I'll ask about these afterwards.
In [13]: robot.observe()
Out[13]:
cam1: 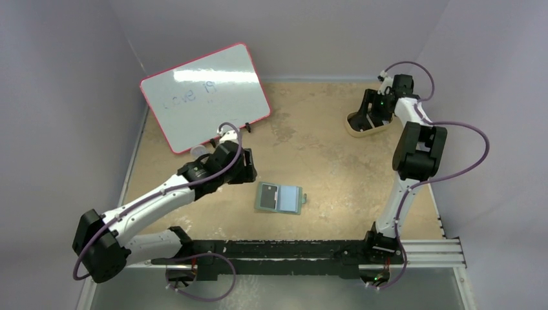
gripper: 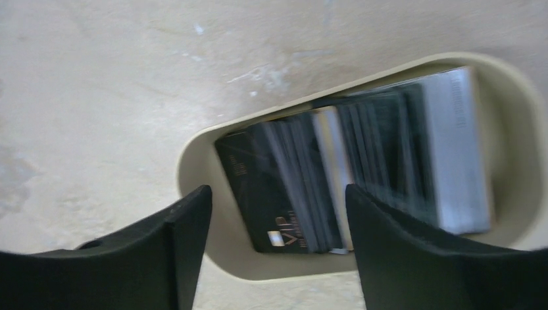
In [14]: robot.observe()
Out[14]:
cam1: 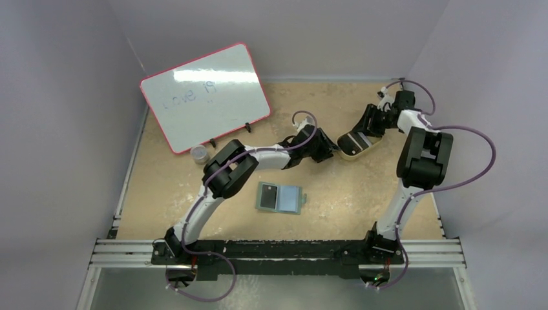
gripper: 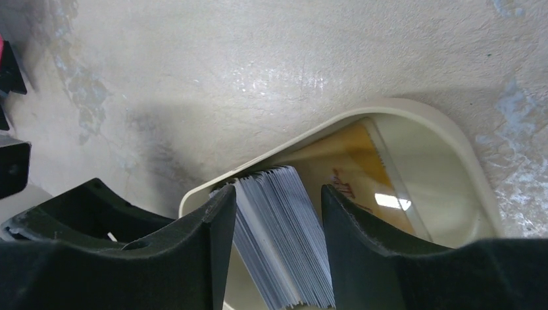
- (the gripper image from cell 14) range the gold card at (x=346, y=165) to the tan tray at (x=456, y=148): 5.9 cm
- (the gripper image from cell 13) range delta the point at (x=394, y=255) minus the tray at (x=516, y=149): -6.6 cm
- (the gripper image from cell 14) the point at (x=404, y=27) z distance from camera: 13.4 cm
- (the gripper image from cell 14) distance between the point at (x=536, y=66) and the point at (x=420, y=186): 7.1 cm
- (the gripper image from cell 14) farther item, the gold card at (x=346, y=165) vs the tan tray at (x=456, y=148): the gold card
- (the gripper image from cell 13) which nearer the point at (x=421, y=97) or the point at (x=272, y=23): the point at (x=421, y=97)
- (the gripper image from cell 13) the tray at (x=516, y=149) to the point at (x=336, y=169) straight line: 9.8 cm
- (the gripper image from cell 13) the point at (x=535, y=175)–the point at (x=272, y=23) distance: 17.4 cm
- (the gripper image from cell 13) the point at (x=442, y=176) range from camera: 14.5 cm
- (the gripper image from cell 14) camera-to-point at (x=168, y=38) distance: 22.2 cm
